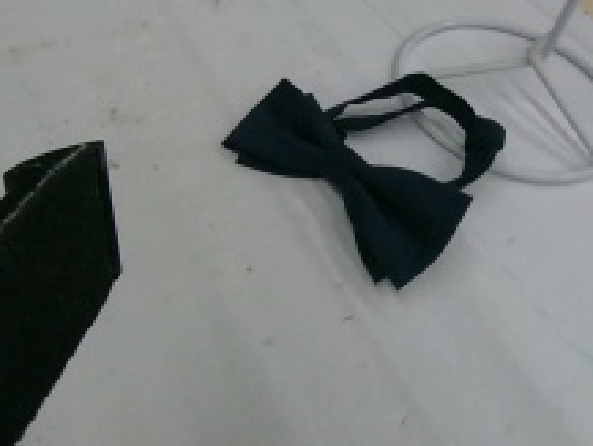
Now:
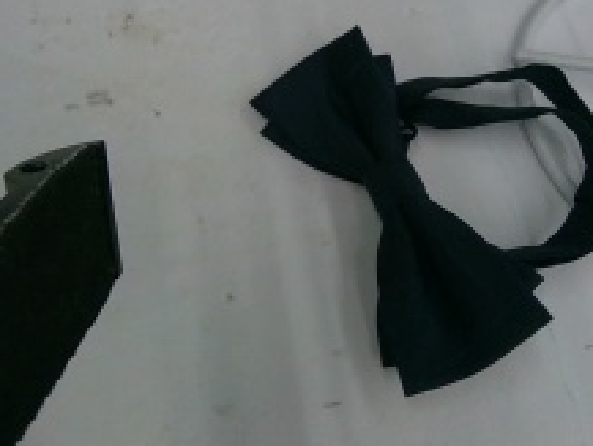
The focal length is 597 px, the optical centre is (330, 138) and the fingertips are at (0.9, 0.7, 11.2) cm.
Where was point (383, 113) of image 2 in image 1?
[321, 121]
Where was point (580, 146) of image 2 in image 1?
[456, 120]
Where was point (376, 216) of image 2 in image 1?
[335, 193]
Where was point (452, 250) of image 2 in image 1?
[396, 185]
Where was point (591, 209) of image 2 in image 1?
[476, 148]
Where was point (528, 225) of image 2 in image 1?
[439, 174]
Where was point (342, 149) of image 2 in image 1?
[301, 152]
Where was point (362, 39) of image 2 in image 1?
[290, 85]
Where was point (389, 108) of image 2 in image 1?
[324, 118]
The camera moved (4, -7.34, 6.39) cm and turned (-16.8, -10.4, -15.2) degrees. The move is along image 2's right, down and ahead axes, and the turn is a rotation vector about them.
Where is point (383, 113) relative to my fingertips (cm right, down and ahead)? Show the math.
Match in image 1: (321, 121)
Lens distortion: small
Corrected for the turn = (321, 121) rotated by (16.8, 10.4, 15.2) degrees = (462, -48)
Parallax in y = -48 − 113 = -161 px
Pixels from centre = -48 − 138 = -186 px
Depth = (focal length × move down − pixels from centre × move ahead) / parallax = (597 × (-7.34) − (-186) × 6.39) / (-161) = (-4381.98 − (-1188.54)) / (-161) = -3193.44 / (-161) = 19.8 cm
Right of the camera = (x − centre x) × depth / focal length = (383 − 330) × 19.8 / 597 = 1.8 cm
Down from the camera = (y − centre y) × depth / focal length = (113 − 138) × 19.8 / 597 = -0.8 cm
From the fingertips = (right, down, depth) − fingertips = (1.8, -0.8, 19.8) − (0.9, 0.7, 11.2) = (0.9, -1.5, 8.6) cm
If I closed now, would that point be between the fingertips? no
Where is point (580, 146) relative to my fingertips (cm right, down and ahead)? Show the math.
Match in image 1: (456, 120)
Lens distortion: small
Corrected for the turn = (456, 120) rotated by (16.8, 10.4, 15.2) degrees = (609, -13)
Parallax in y = -13 − 146 = -159 px
Pixels from centre = -13 − 138 = -151 px
Depth = (focal length × move down − pixels from centre × move ahead) / parallax = (597 × (-7.34) − (-151) × 6.39) / (-159) = (-4381.98 − (-964.89)) / (-159) = -3417.09 / (-159) = 21.5 cm
Right of the camera = (x − centre x) × depth / focal length = (580 − 330) × 21.5 / 597 = 9.0 cm
Down from the camera = (y − centre y) × depth / focal length = (146 − 138) × 21.5 / 597 = 0.3 cm
From the fingertips = (right, down, depth) − fingertips = (9.0, 0.3, 21.5) − (0.9, 0.7, 11.2) = (8.1, -0.4, 10.3) cm
If I closed now, would that point be between the fingertips? no
